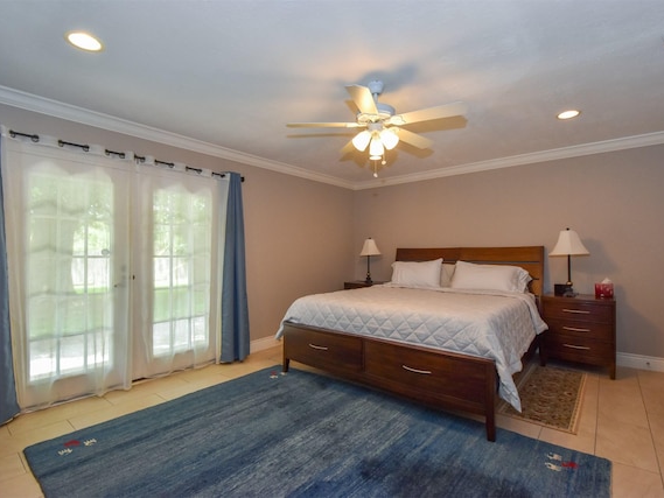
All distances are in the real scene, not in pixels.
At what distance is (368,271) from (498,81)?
372 cm

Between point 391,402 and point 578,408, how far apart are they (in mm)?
1467

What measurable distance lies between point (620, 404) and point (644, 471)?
1005 millimetres

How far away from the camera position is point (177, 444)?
2.28m

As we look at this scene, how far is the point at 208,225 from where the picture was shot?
3.82 metres

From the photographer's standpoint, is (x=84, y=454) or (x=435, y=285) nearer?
(x=84, y=454)

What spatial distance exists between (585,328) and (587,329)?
0.02 meters

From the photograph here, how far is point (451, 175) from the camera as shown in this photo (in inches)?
186

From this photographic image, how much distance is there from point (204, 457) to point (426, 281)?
3.11 m

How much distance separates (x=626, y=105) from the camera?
2663 mm

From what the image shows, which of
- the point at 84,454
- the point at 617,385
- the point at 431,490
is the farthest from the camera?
the point at 617,385

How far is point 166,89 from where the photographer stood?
2525 millimetres

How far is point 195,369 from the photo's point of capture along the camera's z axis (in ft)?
12.2

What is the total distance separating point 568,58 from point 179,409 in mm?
3693

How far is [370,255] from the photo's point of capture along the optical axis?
221 inches

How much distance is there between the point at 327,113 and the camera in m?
2.90

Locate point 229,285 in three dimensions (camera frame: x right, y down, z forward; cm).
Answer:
(-115, 41, 389)

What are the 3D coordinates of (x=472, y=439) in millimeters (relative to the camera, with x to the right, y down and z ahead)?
(941, 1273, 2260)

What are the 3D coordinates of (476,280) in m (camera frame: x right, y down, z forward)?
(1.70, 0.37, 3.94)

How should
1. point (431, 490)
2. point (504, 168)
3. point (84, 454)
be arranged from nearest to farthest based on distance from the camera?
point (431, 490) < point (84, 454) < point (504, 168)

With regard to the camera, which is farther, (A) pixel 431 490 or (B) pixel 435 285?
(B) pixel 435 285

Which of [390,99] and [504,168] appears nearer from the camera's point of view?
[390,99]

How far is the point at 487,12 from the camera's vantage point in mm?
1651
